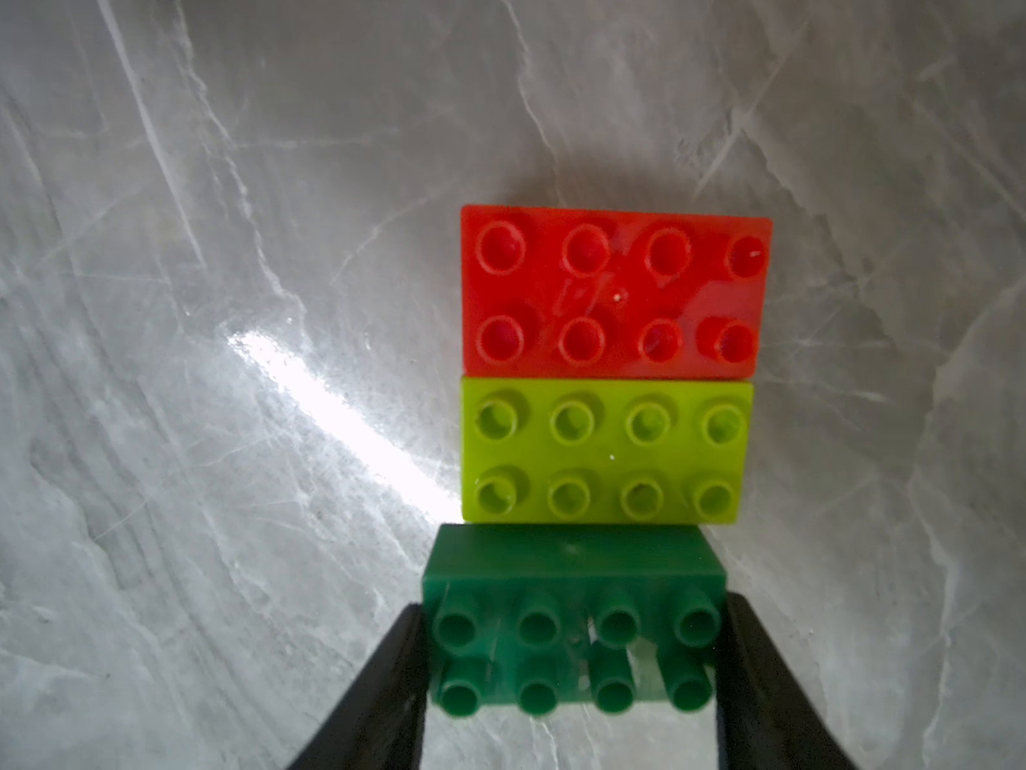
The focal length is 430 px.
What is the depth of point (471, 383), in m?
0.09
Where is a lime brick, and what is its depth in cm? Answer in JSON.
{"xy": [576, 450], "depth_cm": 9.4}
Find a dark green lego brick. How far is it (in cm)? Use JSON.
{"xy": [564, 613], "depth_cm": 8.9}
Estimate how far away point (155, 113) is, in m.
0.11
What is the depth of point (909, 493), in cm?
14.4
